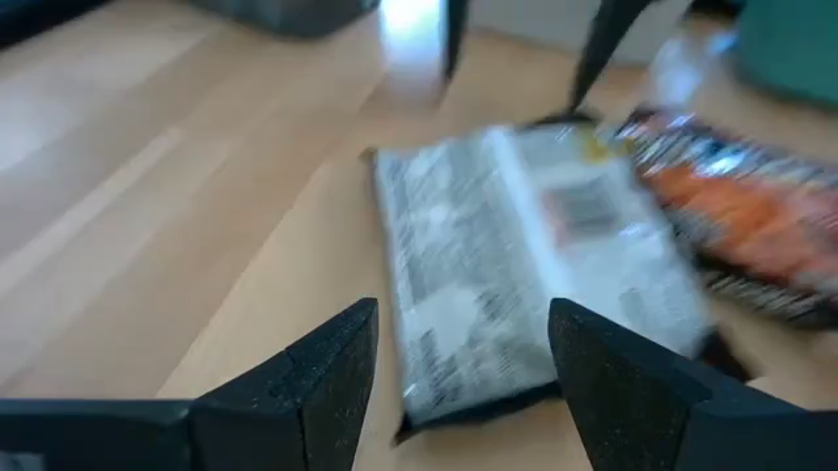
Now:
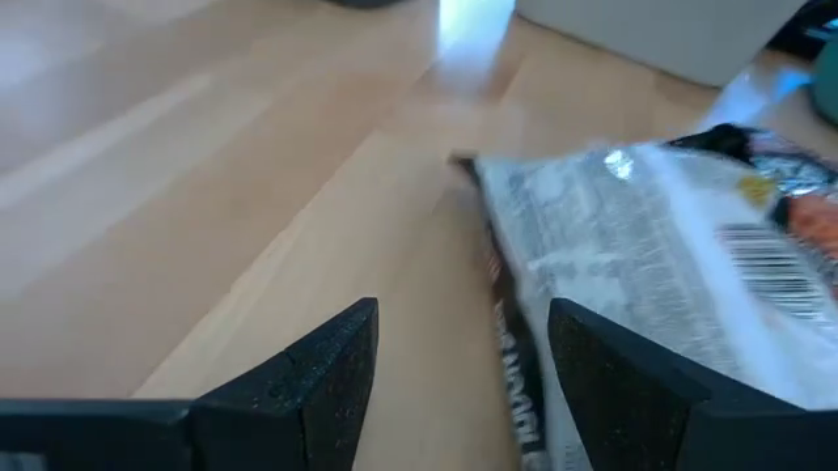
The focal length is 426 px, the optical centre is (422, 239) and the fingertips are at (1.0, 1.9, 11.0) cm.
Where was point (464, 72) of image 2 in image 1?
[408, 84]
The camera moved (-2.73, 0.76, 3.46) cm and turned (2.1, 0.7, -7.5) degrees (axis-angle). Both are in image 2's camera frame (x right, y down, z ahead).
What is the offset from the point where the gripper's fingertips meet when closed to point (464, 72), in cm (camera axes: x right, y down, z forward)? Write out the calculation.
Same point in image 1: (408, 84)
Lens distortion: small
Corrected for the turn = (408, 84) rotated by (-2.1, -0.7, 7.5) degrees = (422, 101)
Shift in x = 422 - 464 = -42 px
Pixels from centre = 422 - 422 = 0 px
Depth = (focal length * move right - pixels from centre * move ahead) / shift = (426 * (-2.73) - 0 * 3.46) / (-42) = (-1162.98 - 0) / (-42) = -1162.98 / (-42) = 27.7 cm
Right of the camera = (x - centre x) * depth / focal length = (464 - 422) * 27.7 / 426 = 2.7 cm
Down from the camera = (y - centre y) * depth / focal length = (72 - 239) * 27.7 / 426 = -10.9 cm
From the fingertips = (right, down, depth) - fingertips = (2.7, -10.9, 27.7) - (1.0, 1.9, 11.0) = (1.7, -12.8, 16.7) cm
Between the fingers? no
